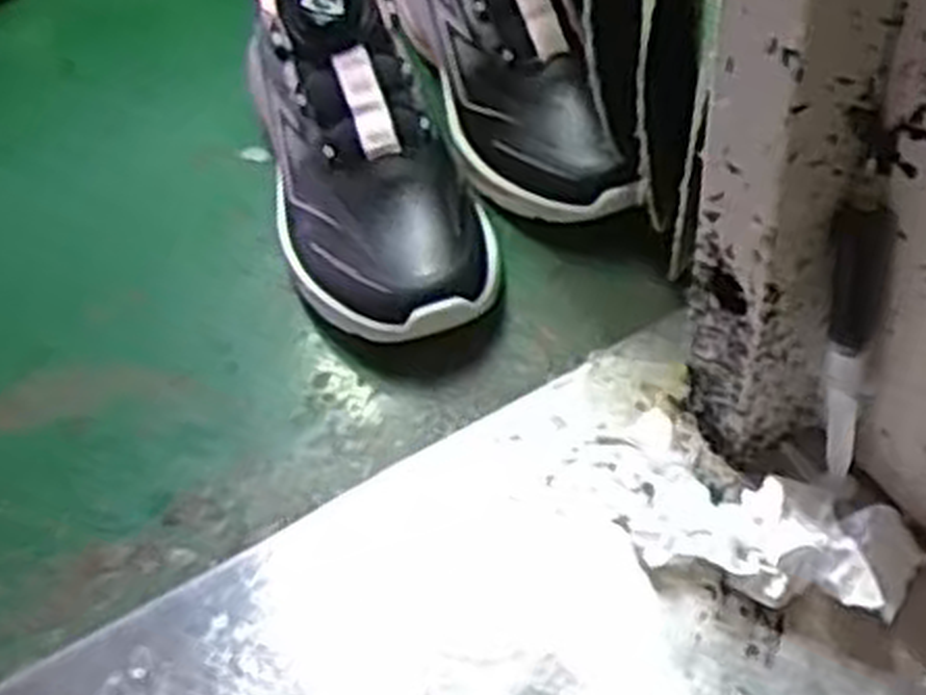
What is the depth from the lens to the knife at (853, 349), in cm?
45.1
